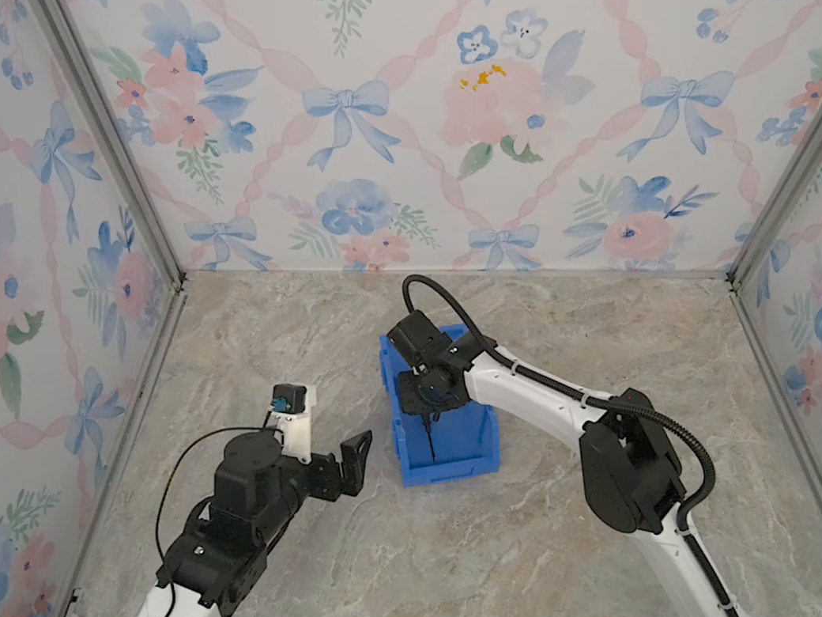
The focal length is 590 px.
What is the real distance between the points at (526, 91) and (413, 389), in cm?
51.1
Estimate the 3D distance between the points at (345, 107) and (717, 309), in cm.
80.6
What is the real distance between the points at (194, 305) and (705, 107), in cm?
99.8
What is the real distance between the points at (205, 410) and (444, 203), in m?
0.576
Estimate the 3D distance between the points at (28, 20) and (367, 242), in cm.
62.7
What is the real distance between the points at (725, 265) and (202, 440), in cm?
110.6
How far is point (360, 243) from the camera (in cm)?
120.2
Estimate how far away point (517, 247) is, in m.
1.214
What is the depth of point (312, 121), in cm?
100.1
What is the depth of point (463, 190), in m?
1.109
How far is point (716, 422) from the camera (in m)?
1.012
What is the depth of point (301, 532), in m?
0.892
